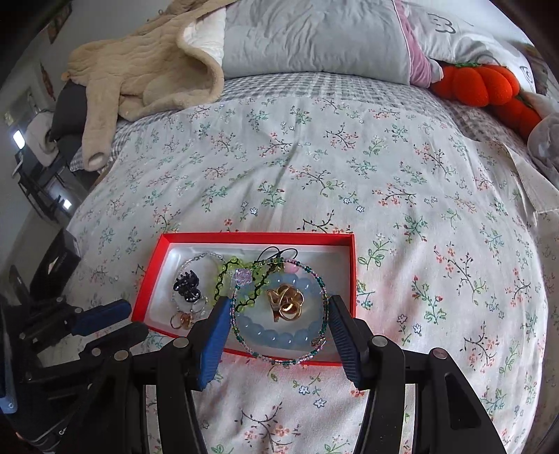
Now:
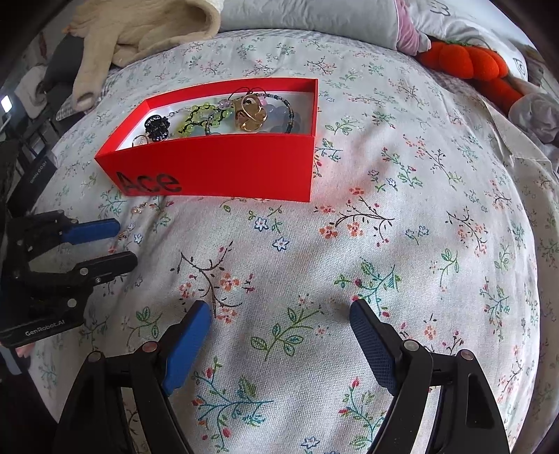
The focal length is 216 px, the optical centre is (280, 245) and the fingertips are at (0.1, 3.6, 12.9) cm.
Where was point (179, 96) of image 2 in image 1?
[202, 236]
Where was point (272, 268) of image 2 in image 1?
[313, 419]
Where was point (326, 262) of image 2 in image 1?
[354, 414]
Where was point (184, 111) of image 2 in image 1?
[212, 257]
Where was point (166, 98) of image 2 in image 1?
[187, 236]
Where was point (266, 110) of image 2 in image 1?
[301, 287]
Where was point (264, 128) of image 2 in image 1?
[302, 314]
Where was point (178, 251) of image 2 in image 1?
[238, 408]
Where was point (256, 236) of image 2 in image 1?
[301, 398]
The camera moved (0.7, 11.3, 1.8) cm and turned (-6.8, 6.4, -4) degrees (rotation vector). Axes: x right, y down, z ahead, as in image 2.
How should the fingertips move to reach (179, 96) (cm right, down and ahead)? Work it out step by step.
Same point in image 1: (202, 236)
Lens distortion: too large to triangulate
Depth ≈ 15.6 cm
Right of the camera ≈ -9.9 cm
Down from the camera ≈ -14.6 cm
Offset = (right, down, depth) - fingertips = (-9.9, -14.6, 15.6) - (0.1, 3.6, 12.9) = (-10.0, -18.2, 2.7) cm
Between the fingers? no
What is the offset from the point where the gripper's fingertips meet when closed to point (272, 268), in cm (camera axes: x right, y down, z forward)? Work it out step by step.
Same point in image 1: (313, 419)
Lens distortion: too large to triangulate
Depth ≈ 13.1 cm
Right of the camera = (x - centre x) × depth / focal length = (272 - 280) × 13.1 / 216 = -0.5 cm
Down from the camera = (y - centre y) × depth / focal length = (268 - 245) × 13.1 / 216 = 1.4 cm
Offset = (right, down, depth) - fingertips = (-0.5, 1.4, 13.1) - (0.1, 3.6, 12.9) = (-0.6, -2.2, 0.2) cm
Between the fingers? no
